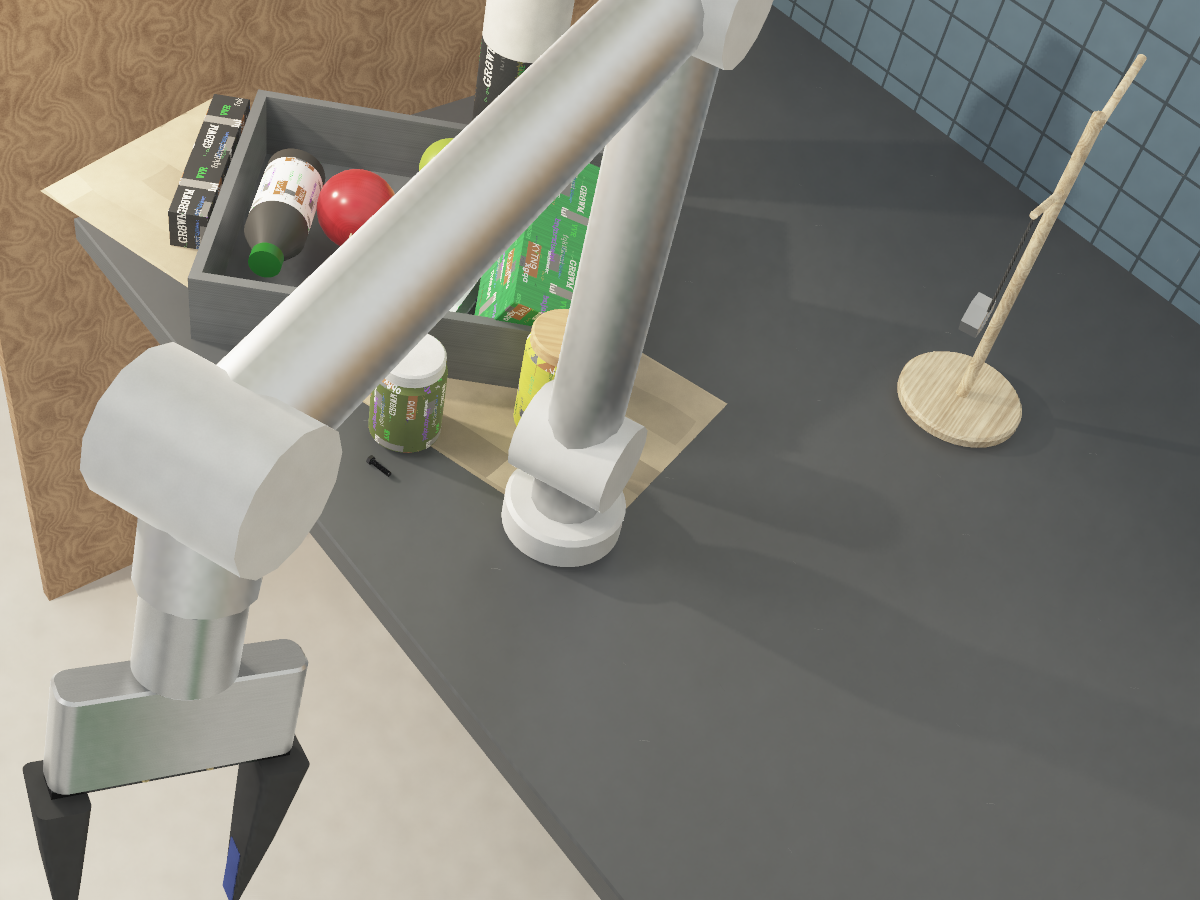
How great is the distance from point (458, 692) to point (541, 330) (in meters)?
0.33

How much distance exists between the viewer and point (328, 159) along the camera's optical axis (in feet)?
5.08

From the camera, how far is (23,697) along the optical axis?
2.12m

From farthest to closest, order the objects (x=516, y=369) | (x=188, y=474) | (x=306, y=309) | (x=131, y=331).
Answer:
(x=131, y=331), (x=516, y=369), (x=306, y=309), (x=188, y=474)

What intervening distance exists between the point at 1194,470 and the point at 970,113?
1.776 ft

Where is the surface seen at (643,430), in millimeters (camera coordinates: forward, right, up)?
(1191, 36, 16)

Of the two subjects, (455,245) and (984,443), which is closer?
(455,245)

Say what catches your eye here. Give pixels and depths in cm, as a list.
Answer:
- bottle (283, 210): 133.9 cm
- box (206, 170): 144.9 cm

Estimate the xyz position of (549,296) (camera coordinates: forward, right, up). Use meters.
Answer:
(1.316, -0.046, 0.139)

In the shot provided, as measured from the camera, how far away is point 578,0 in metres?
2.10

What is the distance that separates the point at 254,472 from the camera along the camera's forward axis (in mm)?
631

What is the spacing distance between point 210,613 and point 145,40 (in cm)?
118.0

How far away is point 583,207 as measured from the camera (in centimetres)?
137.1

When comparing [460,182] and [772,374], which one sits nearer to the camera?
[460,182]

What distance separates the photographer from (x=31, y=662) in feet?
7.08

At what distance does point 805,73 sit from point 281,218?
0.79 meters

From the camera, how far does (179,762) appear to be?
2.468 ft

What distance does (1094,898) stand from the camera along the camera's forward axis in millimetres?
1112
